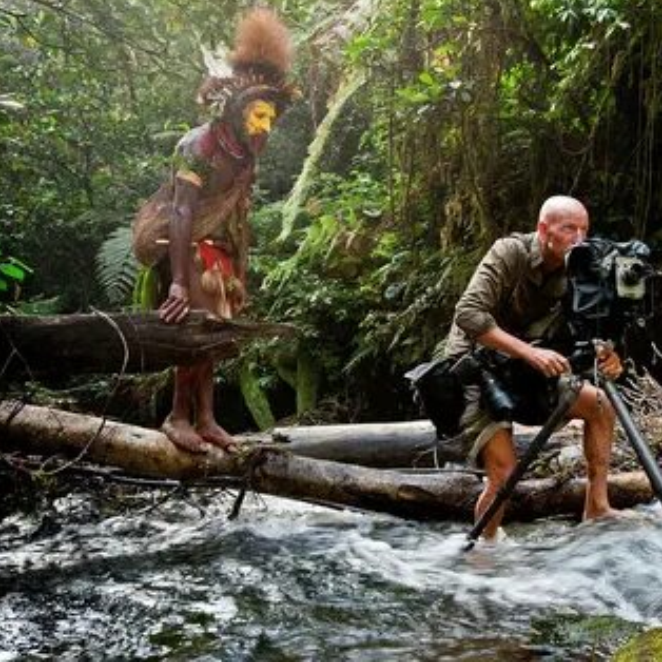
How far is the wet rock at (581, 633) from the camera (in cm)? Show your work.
Edge pixels: (533, 622), (633, 636)
Actual size ≈ 32.0 cm
Apparent size = sqrt((633 - 533)^2 + (636 - 622)^2) = 101 px
Focal length ≈ 850 px
Distance = focal length * actual size / apparent size = 850 * 32.0 / 101 = 269.3 cm
